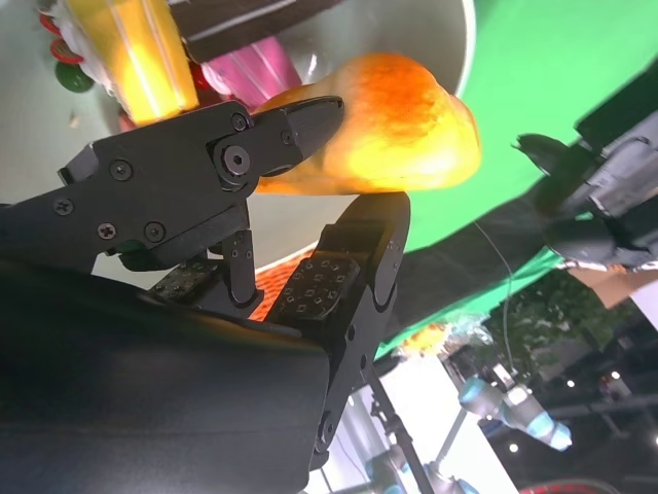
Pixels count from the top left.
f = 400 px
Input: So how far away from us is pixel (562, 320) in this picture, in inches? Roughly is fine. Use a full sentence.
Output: In camera coordinates, pixel (562, 320) has a depth of 132 inches.
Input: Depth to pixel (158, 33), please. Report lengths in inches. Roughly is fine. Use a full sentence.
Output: Pixel (158, 33) appears at a camera distance of 6 inches.
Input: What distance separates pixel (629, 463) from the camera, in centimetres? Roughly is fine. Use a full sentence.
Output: The camera sees pixel (629, 463) at a depth of 360 centimetres.
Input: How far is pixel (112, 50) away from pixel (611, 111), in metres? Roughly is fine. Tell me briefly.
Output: Straight-line distance, pixel (112, 50) to pixel (611, 111): 0.25 metres.
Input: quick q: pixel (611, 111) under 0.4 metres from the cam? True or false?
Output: true
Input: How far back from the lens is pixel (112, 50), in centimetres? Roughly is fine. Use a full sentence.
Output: Relative to the camera, pixel (112, 50) sits at a depth of 15 centimetres.
